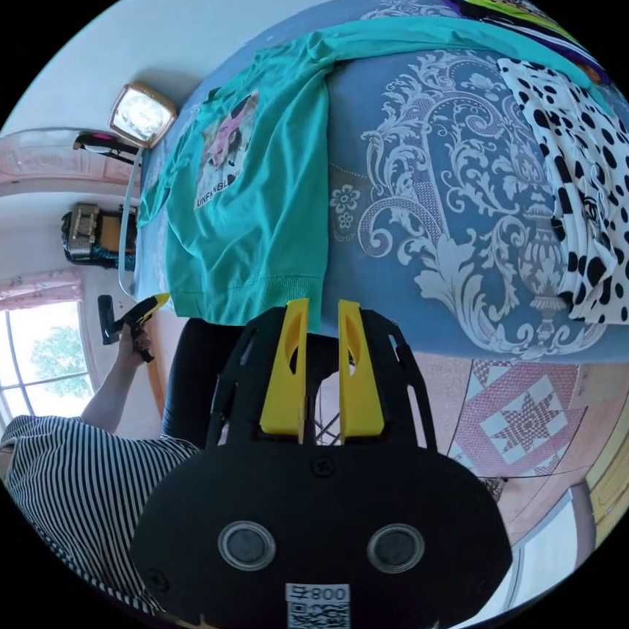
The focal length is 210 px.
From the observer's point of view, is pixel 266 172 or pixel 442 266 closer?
pixel 442 266

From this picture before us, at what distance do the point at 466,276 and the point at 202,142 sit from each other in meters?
0.876

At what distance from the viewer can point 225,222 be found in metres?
0.421

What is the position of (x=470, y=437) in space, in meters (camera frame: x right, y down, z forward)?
(0.772, 0.623, 0.741)

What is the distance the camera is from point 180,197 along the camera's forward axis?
574 mm

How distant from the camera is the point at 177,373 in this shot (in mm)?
490

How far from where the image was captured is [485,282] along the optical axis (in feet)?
0.605

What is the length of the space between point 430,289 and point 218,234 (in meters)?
0.454

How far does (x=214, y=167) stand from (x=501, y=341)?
2.450 feet

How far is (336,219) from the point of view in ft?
0.935

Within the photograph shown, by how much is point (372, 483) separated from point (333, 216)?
0.310 meters

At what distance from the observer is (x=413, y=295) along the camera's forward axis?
0.234 metres

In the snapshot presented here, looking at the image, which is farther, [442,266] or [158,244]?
[158,244]

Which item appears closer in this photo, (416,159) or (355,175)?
(416,159)

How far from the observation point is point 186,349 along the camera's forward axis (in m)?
0.509

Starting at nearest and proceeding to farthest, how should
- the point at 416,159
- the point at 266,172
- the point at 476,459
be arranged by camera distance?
the point at 416,159 → the point at 266,172 → the point at 476,459

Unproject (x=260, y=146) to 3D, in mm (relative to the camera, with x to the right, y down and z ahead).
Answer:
(-122, -359, 349)

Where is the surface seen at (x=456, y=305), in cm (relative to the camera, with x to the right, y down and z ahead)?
(16.5, -0.9, 20.6)

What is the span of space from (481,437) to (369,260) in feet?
3.667

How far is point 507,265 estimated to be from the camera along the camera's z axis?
6.62 inches

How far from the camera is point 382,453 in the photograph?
48mm

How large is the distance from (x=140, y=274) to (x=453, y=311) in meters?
1.406

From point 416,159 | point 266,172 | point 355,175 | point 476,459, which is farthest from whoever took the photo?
point 476,459
